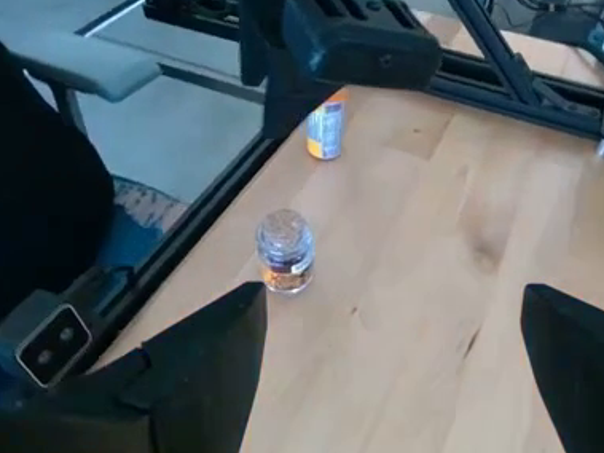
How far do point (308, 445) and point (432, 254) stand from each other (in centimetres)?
18.2

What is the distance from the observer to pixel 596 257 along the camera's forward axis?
1.351ft

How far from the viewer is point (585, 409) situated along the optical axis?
0.08 meters

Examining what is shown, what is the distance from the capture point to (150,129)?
1890mm

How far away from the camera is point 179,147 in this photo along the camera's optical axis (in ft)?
5.95

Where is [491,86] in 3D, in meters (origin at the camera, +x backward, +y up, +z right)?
(-0.551, 0.154, 0.210)

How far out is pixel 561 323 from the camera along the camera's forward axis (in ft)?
0.28

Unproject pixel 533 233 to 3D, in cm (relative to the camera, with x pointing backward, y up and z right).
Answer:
(-43.2, -0.6, 20.1)

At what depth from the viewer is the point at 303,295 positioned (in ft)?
1.31

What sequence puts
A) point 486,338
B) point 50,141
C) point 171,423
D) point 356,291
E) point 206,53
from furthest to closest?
point 206,53 → point 50,141 → point 356,291 → point 486,338 → point 171,423

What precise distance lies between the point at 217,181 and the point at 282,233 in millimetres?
140

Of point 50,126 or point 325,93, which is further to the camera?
point 50,126

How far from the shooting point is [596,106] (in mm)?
533

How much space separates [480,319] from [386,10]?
0.27 meters

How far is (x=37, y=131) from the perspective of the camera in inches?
21.73

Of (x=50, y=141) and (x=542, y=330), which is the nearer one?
(x=542, y=330)

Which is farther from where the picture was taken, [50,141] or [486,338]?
[50,141]

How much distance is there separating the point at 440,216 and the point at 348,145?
0.411ft

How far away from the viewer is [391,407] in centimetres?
33.8

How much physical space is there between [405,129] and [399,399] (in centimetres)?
29.2

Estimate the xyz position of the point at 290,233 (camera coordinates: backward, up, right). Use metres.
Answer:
(-0.367, -0.005, -0.007)

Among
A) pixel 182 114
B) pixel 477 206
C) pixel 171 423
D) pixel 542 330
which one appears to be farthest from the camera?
pixel 182 114

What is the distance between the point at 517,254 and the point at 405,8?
0.28 meters
